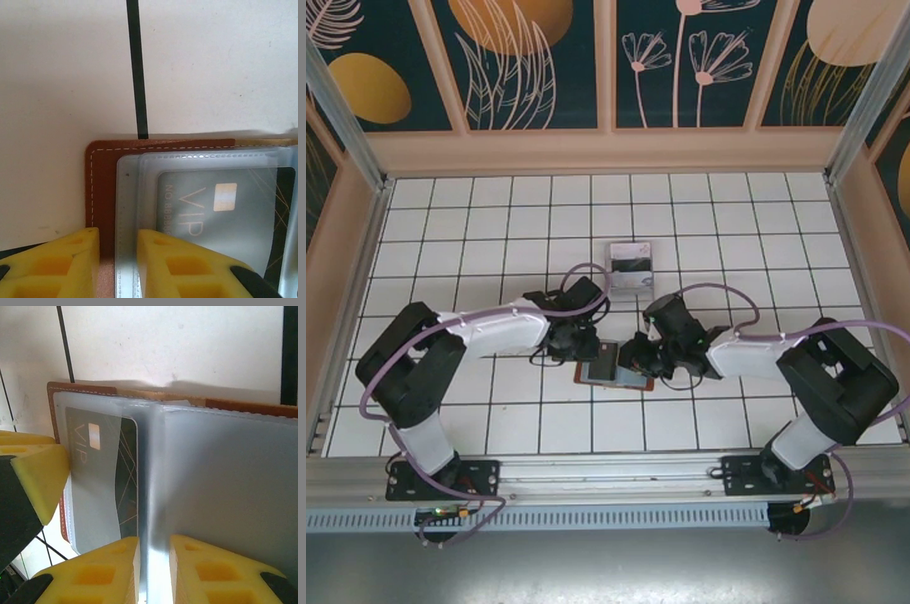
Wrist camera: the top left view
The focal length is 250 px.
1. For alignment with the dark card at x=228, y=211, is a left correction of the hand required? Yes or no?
no
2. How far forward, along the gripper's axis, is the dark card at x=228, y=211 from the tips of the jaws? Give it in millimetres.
The remaining forward travel before the fingers are even with the dark card at x=228, y=211 is 8 mm.
